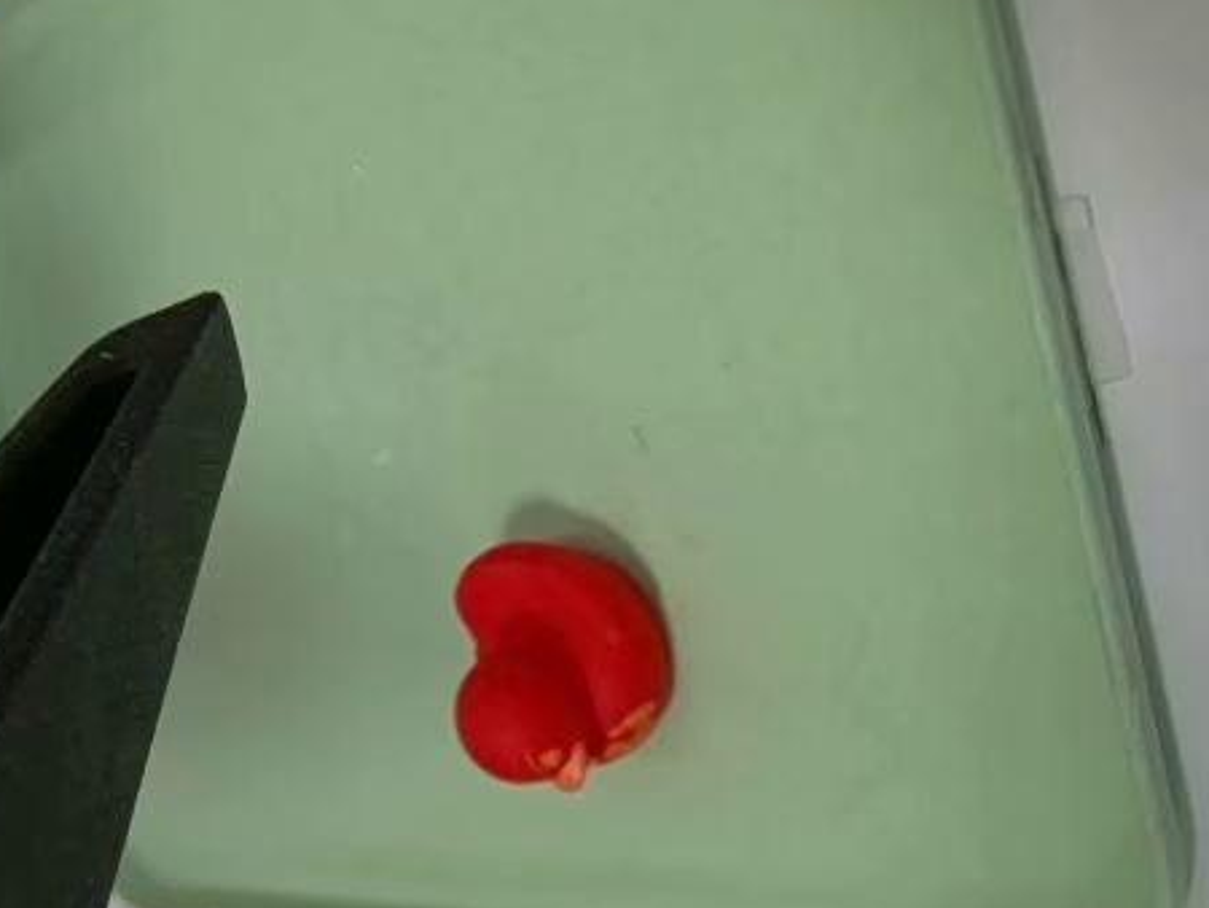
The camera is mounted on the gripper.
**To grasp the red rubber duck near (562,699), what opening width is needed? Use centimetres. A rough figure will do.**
About 4 centimetres

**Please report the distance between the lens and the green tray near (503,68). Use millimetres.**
About 358 millimetres

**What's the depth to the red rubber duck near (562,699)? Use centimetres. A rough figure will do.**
About 34 centimetres

